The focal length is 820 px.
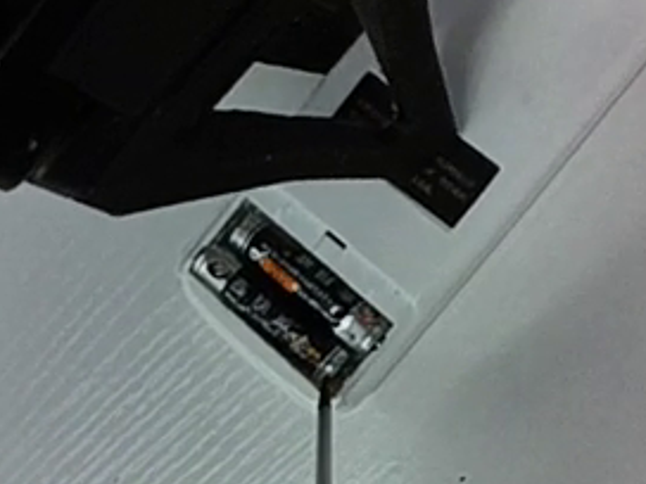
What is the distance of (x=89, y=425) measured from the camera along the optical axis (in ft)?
0.669

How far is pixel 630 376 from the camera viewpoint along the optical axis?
0.175 m

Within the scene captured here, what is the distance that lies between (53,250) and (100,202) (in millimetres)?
104

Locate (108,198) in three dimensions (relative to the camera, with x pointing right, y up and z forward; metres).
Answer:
(-0.032, 0.007, 0.118)

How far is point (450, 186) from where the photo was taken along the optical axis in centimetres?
17.4

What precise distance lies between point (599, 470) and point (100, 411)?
0.410ft

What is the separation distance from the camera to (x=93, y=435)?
203 millimetres

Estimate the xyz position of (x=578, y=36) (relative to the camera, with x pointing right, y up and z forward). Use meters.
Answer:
(0.056, 0.046, 0.172)

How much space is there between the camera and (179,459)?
0.645ft

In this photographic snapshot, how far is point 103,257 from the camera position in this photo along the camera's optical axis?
21.0cm

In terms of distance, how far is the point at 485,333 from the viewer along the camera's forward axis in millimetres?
184

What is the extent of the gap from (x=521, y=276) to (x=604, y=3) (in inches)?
2.58

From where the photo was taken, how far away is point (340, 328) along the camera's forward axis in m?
0.178

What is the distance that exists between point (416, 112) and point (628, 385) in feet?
0.259

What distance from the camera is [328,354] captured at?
7.01 inches

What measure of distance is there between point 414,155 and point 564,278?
4.7 centimetres

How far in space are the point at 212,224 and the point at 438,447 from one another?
0.073 meters

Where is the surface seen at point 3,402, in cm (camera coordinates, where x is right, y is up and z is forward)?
(-8.9, -4.3, 21.1)
